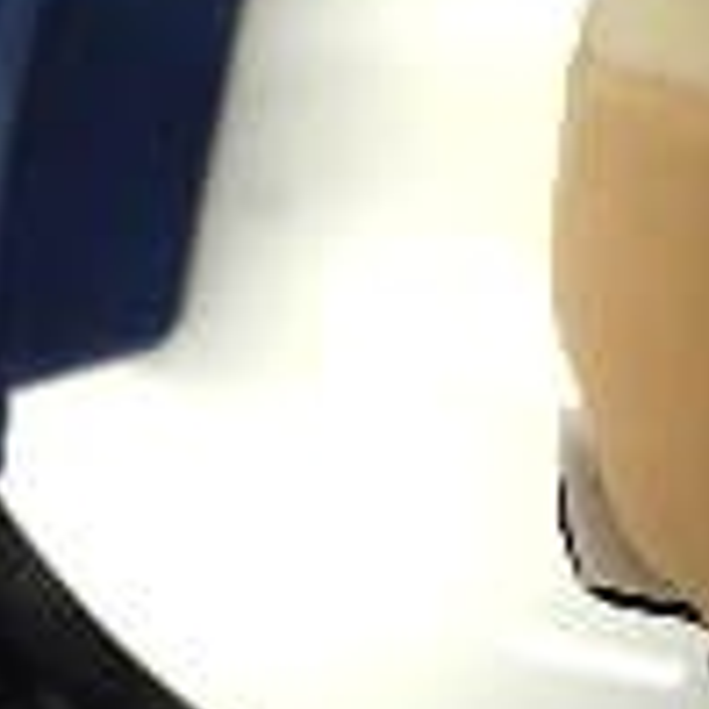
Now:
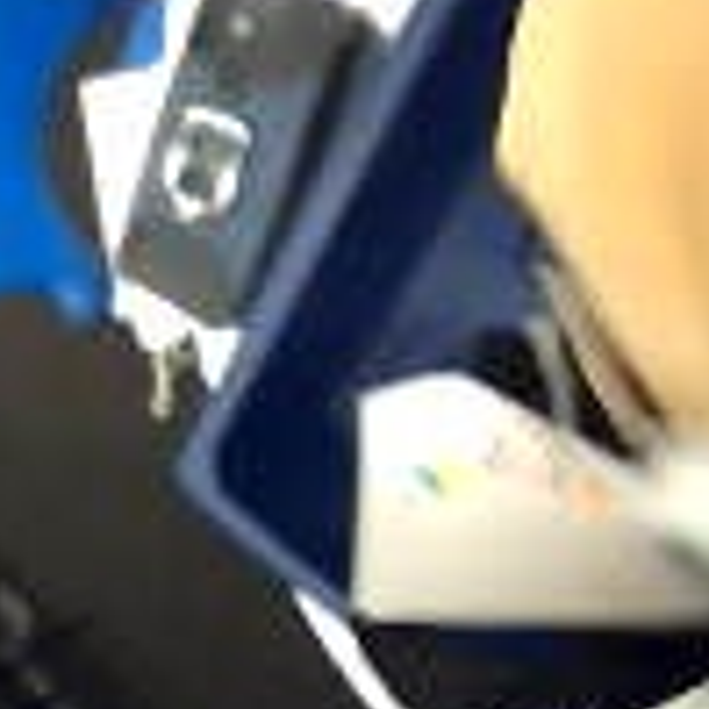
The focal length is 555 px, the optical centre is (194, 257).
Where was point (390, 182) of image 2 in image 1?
out of view
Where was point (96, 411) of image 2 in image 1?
hidden
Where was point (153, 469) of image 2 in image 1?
hidden
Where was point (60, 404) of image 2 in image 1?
hidden
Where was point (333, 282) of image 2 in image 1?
out of view
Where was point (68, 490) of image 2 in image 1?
hidden
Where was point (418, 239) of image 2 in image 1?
out of view
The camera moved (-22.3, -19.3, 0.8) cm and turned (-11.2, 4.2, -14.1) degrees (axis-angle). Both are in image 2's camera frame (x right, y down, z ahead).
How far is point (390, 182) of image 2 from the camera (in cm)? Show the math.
In image 1: out of view, so can't triangulate
Estimated depth ≈ 19.1 cm
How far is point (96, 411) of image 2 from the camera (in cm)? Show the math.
In image 1: hidden, so can't triangulate
Estimated depth ≈ 134.9 cm
